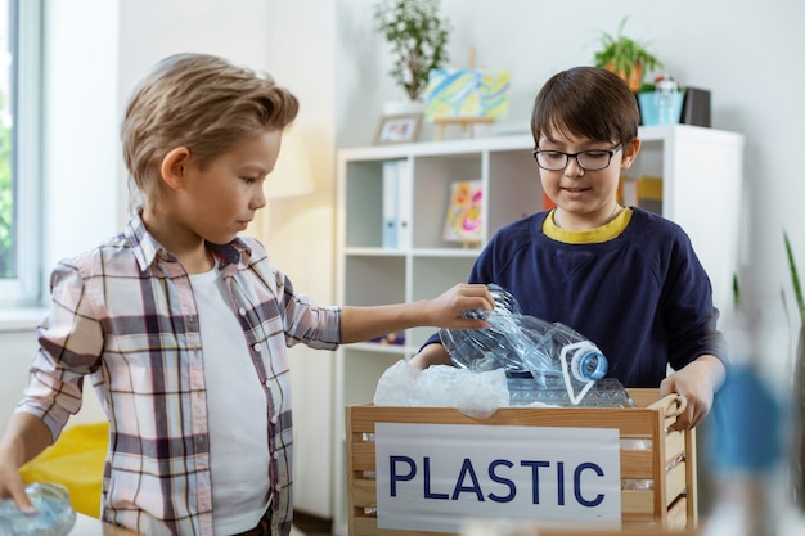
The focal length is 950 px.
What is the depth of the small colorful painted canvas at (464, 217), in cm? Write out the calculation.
Edge pixels: (470, 180), (466, 246)
Real size ≈ 23.8 cm
Apparent size = √((470 − 466)² + (246 − 180)²) = 66 px
Depth = focal length × real size / apparent size = 950 × 23.8 / 66 = 342.6 cm
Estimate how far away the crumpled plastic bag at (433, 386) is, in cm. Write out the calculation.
Edge pixels: (377, 383), (509, 395)
Real size ≈ 17.5 cm
Apparent size = √((509 − 377)² + (395 − 383)²) = 133 px
Depth = focal length × real size / apparent size = 950 × 17.5 / 133 = 125.0 cm
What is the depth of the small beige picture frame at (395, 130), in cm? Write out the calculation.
Edge pixels: (376, 130), (420, 127)
Real size ≈ 16.4 cm
Apparent size = √((420 − 376)² + (130 − 127)²) = 44 px
Depth = focal length × real size / apparent size = 950 × 16.4 / 44 = 354.1 cm
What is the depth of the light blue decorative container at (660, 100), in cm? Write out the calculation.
Edge pixels: (660, 76), (660, 125)
Real size ≈ 14.5 cm
Apparent size = 125 − 76 = 49 px
Depth = focal length × real size / apparent size = 950 × 14.5 / 49 = 281.1 cm
